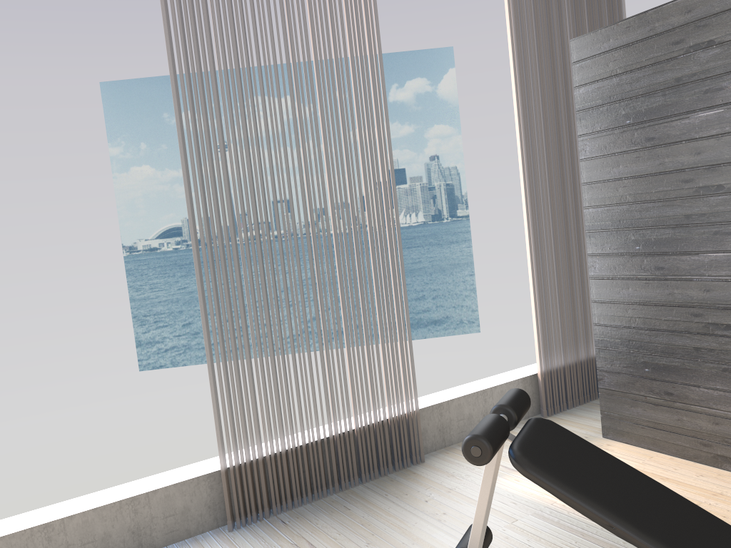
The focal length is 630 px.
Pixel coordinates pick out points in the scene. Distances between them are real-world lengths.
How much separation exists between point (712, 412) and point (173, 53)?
291 centimetres

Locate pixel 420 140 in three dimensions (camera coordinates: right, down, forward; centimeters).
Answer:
(282, -682, 3226)

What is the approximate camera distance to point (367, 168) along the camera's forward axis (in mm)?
3203

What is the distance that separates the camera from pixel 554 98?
392 cm

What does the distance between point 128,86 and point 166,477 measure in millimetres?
32374

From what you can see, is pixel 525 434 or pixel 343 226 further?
pixel 343 226

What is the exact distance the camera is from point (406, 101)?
32.1 m

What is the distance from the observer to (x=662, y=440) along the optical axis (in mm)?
3161

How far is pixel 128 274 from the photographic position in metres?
32.2

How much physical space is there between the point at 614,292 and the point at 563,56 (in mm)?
1604

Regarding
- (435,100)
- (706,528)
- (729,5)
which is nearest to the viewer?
(706,528)

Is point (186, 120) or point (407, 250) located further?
point (407, 250)

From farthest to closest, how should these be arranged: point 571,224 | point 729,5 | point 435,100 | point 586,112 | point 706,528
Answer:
point 435,100 > point 571,224 > point 586,112 > point 729,5 > point 706,528

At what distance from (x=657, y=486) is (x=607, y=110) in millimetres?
2068

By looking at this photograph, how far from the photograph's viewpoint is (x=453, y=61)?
105ft

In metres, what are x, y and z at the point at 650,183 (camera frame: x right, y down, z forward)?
(1.37, -0.43, 3.03)

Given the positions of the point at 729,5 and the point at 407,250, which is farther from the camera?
the point at 407,250

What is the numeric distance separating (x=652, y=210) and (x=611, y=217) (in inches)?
9.2

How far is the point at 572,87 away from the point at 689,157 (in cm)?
132

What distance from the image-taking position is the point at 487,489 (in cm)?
177

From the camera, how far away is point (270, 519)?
2911 millimetres

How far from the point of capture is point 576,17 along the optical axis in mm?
4016

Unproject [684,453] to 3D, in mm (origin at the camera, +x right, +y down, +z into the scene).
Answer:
(1546, 871, 3071)
